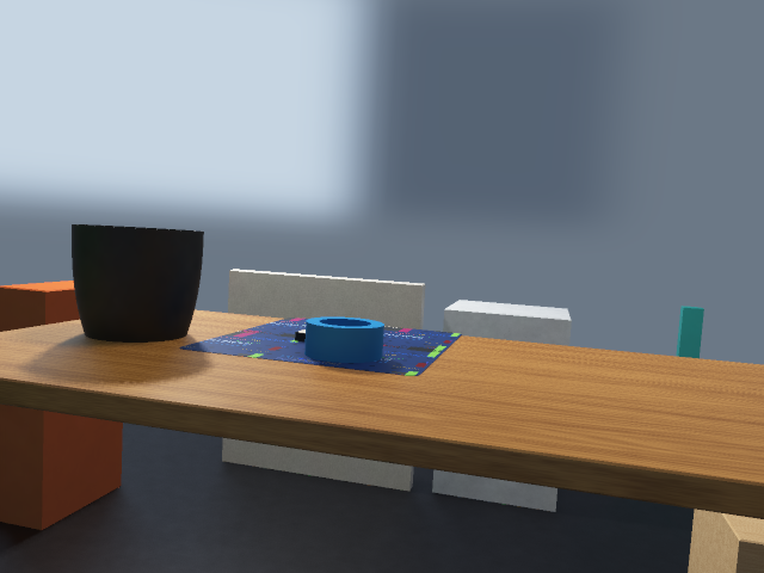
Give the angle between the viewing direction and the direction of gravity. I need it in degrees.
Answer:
85
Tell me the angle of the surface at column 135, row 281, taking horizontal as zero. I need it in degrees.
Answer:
85
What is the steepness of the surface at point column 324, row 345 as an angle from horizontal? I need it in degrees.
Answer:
90
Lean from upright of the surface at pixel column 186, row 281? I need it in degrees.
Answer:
6
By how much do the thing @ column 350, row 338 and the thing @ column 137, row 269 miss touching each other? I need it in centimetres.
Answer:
19
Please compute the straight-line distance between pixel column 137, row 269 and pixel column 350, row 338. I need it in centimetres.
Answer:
32
